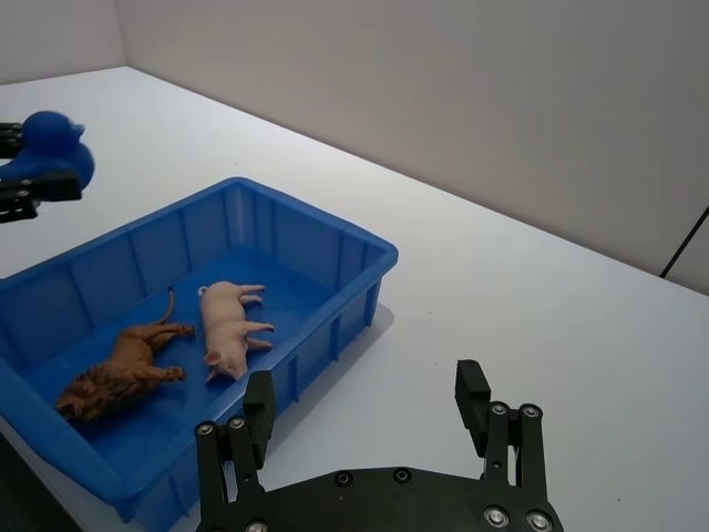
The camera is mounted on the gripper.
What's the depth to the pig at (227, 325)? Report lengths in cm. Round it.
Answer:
The distance between the lens and the pig at (227, 325) is 32 cm.
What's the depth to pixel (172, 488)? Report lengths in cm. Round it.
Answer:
The distance between the lens and pixel (172, 488) is 22 cm.
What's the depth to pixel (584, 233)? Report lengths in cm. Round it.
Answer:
The distance between the lens and pixel (584, 233) is 51 cm.
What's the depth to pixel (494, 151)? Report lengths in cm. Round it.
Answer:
The distance between the lens and pixel (494, 151) is 53 cm.
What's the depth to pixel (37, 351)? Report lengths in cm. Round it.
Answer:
The distance between the lens and pixel (37, 351) is 30 cm.
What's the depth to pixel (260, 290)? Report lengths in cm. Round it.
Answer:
The distance between the lens and pixel (260, 290) is 37 cm.
